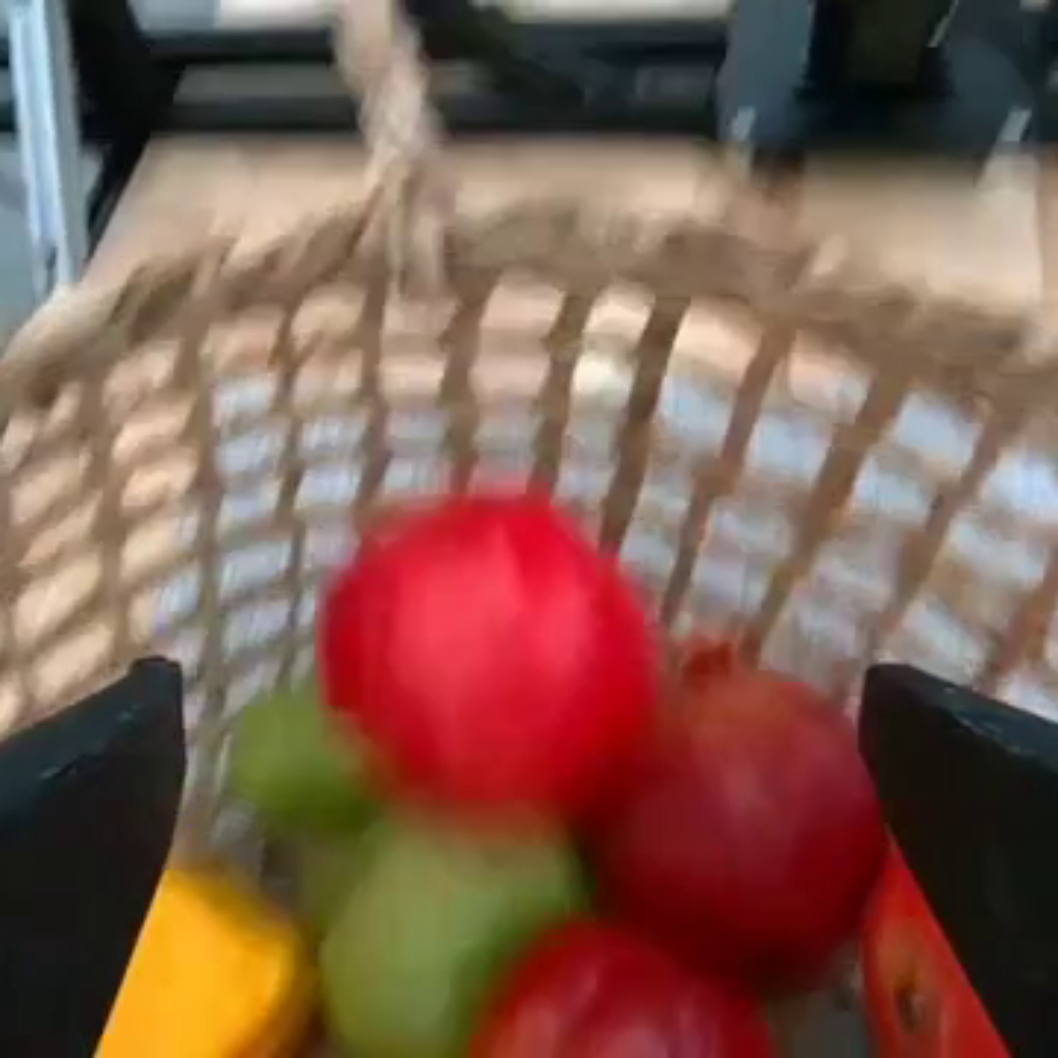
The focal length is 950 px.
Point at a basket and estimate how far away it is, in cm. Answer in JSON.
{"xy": [877, 480], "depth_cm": 22.5}
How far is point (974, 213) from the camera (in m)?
0.395
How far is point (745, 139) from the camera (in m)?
0.415
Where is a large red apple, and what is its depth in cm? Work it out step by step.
Position in the image: (739, 836)
Endpoints: (638, 755), (866, 895)
Span in the image = sqrt((866 - 638)^2 + (895 - 755)^2) = 268 px
True span ≈ 5.7 cm
Distance = focal length * true span / span in the image = 950 * 5.7 / 268 = 20.2 cm
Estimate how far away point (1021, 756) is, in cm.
8.0
